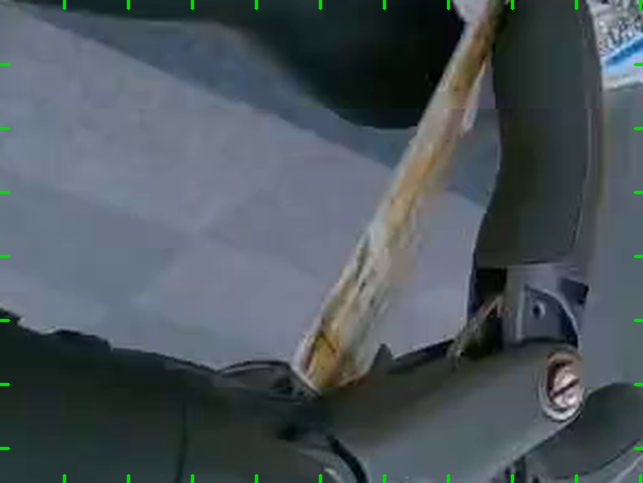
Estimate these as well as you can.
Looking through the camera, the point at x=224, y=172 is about 1.92 meters away.
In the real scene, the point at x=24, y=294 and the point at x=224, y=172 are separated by 0.80 meters, point to point.
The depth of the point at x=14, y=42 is 1.63 meters.
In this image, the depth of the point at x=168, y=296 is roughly 2.40 meters.
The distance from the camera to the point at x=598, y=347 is 1.23 meters.
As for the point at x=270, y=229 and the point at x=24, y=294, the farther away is the point at x=24, y=294.
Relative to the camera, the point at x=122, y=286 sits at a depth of 2.37 meters.
